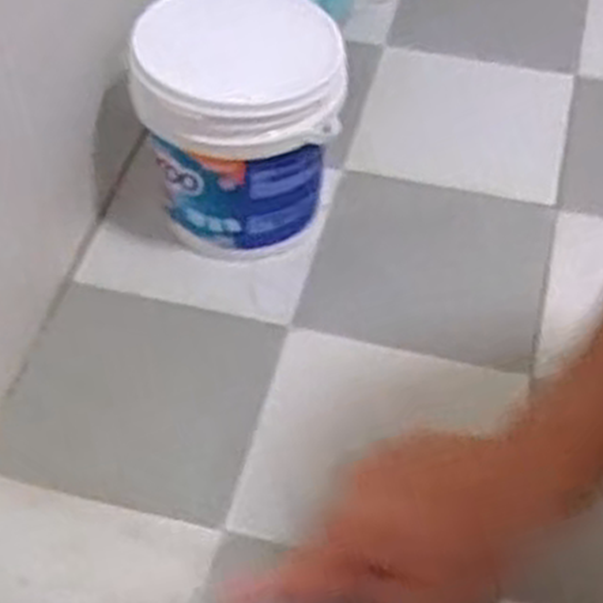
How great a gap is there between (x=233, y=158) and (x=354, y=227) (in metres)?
0.130

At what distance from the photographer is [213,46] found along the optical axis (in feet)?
2.056

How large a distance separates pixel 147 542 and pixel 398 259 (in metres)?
0.261

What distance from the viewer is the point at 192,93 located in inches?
23.58

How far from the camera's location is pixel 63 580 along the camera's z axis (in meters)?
0.538

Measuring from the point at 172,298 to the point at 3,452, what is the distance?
0.154m

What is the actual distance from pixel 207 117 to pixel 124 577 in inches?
10.14

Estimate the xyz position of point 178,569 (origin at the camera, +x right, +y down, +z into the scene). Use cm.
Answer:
(-6.5, 14.2, 54.5)

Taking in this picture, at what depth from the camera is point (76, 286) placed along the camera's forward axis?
2.247 ft

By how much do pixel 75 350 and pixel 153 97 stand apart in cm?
16.4

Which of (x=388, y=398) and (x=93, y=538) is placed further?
(x=388, y=398)

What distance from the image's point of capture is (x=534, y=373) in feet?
2.125

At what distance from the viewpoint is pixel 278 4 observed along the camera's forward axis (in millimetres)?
650

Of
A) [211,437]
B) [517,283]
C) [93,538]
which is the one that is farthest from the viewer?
[517,283]

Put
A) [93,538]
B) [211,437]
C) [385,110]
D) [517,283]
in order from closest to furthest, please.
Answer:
1. [93,538]
2. [211,437]
3. [517,283]
4. [385,110]

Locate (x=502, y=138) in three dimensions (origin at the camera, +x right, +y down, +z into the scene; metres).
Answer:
(0.155, -0.126, 0.825)

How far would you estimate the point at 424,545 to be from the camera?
1.604 ft

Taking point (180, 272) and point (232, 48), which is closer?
point (232, 48)

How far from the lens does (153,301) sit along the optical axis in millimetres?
684

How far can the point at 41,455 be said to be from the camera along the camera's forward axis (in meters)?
0.602

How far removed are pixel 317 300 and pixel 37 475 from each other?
0.209 metres

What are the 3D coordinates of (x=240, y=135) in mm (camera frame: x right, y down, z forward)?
(-35, -95, 605)

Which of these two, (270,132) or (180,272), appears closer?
(270,132)
